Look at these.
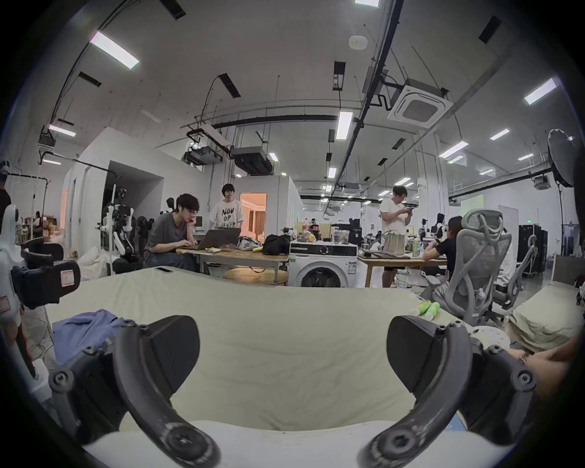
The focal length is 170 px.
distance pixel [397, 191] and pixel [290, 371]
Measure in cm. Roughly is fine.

242

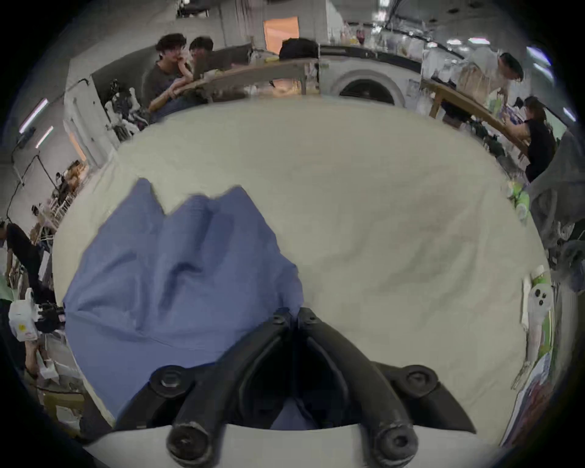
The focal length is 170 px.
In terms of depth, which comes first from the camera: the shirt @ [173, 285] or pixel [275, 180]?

shirt @ [173, 285]

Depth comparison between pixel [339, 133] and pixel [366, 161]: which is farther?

pixel [339, 133]

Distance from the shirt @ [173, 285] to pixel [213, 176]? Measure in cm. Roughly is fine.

19

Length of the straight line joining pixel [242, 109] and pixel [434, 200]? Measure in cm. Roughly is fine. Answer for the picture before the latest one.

753

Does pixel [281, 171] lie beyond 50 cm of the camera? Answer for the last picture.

no

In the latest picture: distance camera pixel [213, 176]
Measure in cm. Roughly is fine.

26

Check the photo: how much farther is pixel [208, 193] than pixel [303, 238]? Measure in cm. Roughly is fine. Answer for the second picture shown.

5

